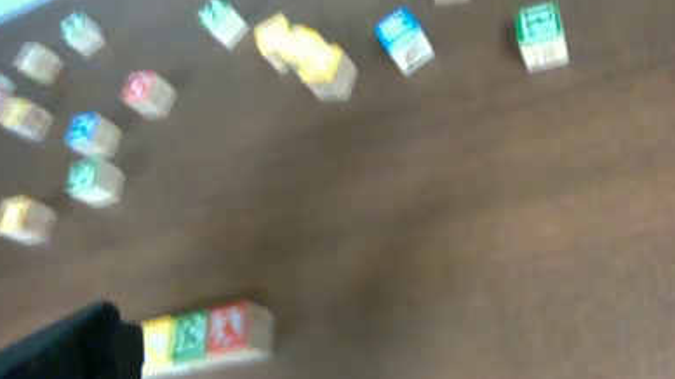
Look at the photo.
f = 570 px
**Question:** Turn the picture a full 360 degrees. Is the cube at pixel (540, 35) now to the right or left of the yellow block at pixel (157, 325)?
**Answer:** Right.

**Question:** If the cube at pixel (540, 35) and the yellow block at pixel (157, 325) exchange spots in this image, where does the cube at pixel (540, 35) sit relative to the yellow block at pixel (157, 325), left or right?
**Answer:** Left.

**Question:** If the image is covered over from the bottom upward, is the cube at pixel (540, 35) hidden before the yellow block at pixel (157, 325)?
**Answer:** No.

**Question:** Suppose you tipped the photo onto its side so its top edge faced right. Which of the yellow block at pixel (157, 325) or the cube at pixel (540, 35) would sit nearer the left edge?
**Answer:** The yellow block.

